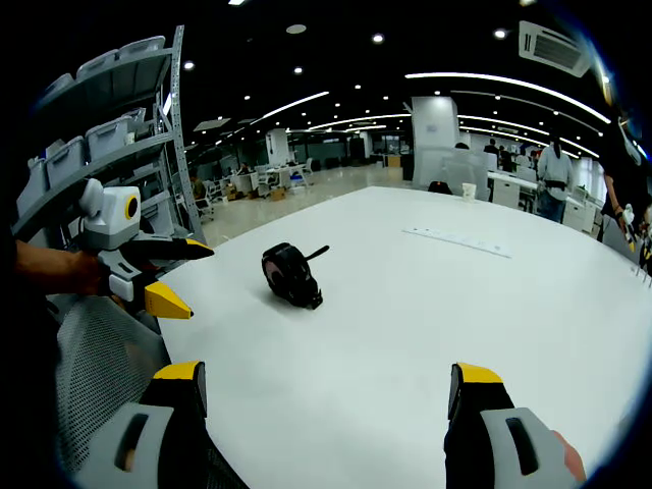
How far does the camera sit from the spot at <446, 346>?
0.219 m
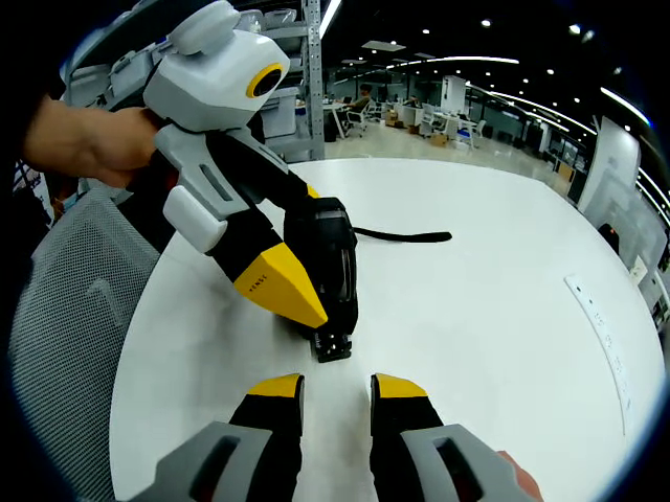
How far does the camera sit from the spot at <389, 169>?
0.437 m
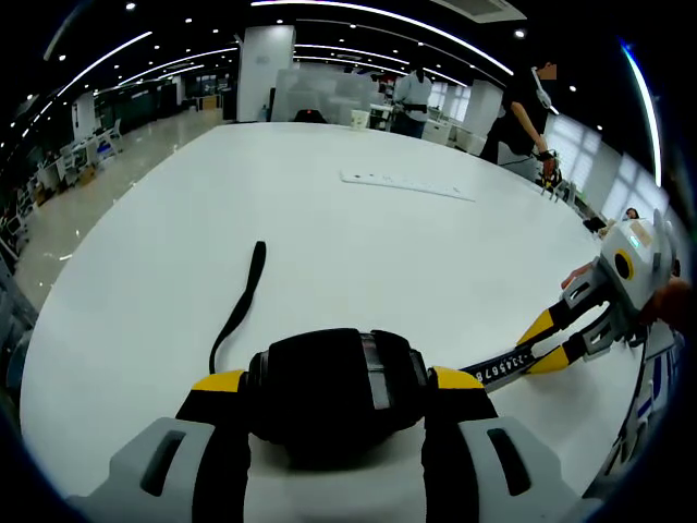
How far does the camera sit from the spot at <232, 118>?
3.953 m
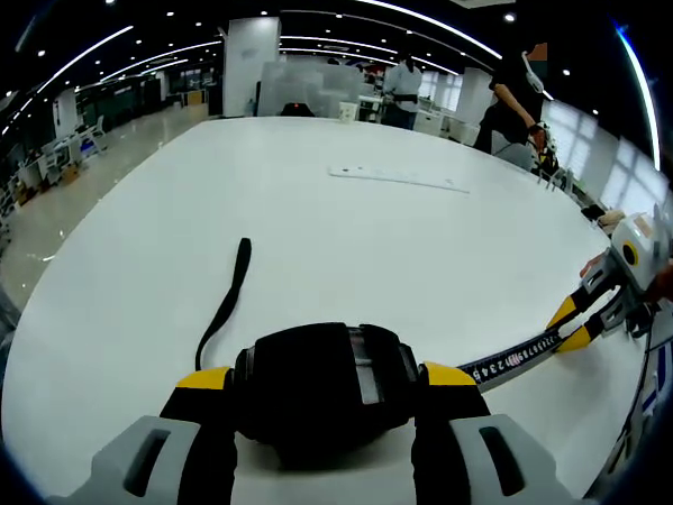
How far does the camera sit from the spot at <351, 170>?
0.436 m
